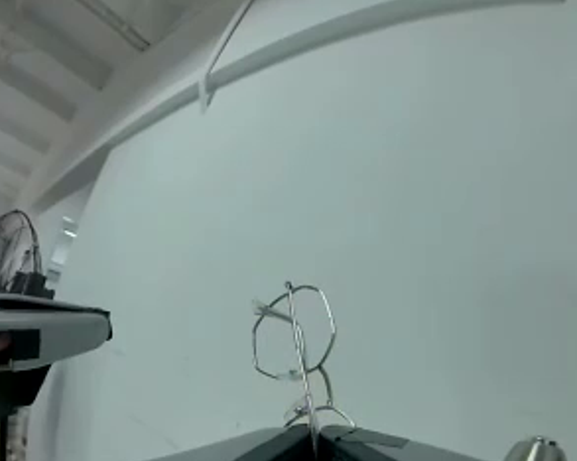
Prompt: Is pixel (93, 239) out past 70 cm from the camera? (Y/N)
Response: Y

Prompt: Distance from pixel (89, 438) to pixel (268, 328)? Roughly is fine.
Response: 83 cm

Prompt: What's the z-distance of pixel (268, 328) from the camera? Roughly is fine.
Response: 55 cm

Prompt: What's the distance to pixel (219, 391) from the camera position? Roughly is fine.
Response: 55 cm

